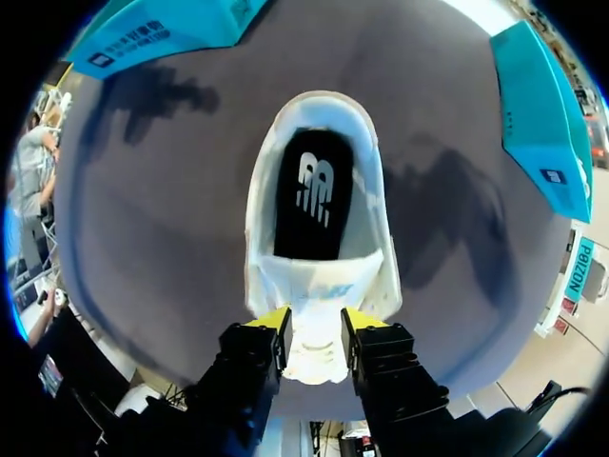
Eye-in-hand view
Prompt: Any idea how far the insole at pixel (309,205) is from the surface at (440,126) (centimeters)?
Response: 19.3 centimeters

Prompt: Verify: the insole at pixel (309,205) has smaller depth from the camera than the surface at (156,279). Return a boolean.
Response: True

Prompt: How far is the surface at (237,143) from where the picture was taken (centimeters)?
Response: 18.3 centimeters

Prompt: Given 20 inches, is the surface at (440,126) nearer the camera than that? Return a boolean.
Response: True

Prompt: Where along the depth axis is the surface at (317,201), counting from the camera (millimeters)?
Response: 162 millimeters

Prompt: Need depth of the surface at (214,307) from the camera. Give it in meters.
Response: 0.225 meters

